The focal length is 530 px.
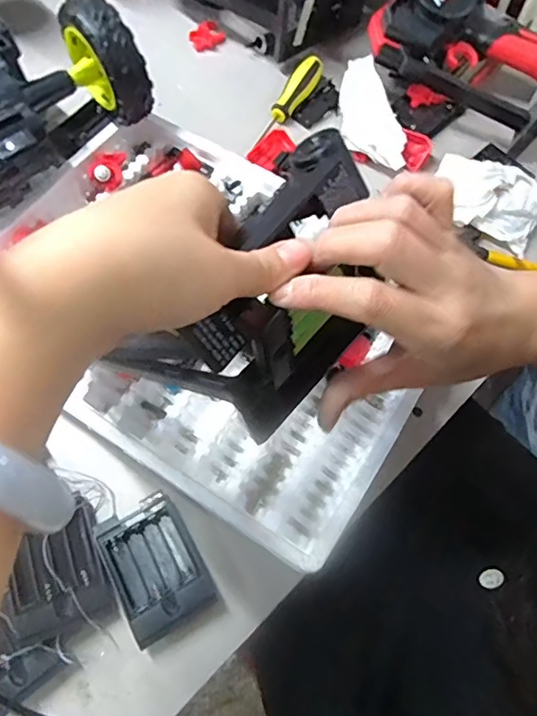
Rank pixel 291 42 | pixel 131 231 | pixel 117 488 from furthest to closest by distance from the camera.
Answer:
1. pixel 291 42
2. pixel 117 488
3. pixel 131 231

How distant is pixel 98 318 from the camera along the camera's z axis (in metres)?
0.165

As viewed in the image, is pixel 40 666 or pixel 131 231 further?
pixel 40 666

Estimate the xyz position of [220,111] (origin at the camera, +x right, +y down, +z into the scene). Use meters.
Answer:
(-0.053, -0.272, 0.574)

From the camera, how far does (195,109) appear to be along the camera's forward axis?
581 millimetres

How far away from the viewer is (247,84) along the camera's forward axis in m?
0.559

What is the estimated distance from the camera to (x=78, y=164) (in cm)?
45.0

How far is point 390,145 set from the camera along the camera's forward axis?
1.565 ft

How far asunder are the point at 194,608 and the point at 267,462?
104 millimetres

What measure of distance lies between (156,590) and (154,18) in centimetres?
59.8

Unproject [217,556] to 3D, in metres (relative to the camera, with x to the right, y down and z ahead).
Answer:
(-0.035, 0.134, 0.360)

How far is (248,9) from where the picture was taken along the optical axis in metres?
0.517

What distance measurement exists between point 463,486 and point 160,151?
39.6cm

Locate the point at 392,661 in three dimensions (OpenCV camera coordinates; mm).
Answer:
(93, 227, 398)

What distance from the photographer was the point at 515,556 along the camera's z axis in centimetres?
40.0

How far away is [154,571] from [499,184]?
42.0 centimetres

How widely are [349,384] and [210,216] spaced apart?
11.8cm

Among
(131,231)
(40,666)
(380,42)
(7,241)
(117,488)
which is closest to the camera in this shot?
(131,231)

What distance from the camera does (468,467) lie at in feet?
1.503

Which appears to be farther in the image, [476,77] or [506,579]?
[476,77]

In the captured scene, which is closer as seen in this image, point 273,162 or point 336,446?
point 336,446

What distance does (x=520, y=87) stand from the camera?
52.2 centimetres

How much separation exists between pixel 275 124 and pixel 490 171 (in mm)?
210
